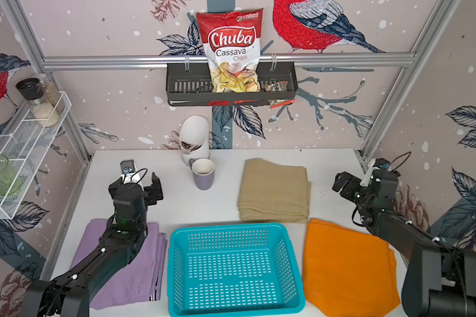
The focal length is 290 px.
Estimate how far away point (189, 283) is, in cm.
88.6
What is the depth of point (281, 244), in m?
0.883
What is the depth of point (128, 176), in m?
0.735
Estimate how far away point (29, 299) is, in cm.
44.1
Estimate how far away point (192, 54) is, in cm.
97.5
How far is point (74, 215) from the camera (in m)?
1.055
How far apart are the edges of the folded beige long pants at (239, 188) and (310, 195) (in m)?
0.256
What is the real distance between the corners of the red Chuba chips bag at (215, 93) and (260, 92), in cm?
13.6
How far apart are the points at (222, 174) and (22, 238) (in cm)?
69.9
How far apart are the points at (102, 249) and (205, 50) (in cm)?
61.7
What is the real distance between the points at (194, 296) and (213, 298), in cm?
5.7
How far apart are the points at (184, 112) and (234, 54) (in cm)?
36.5
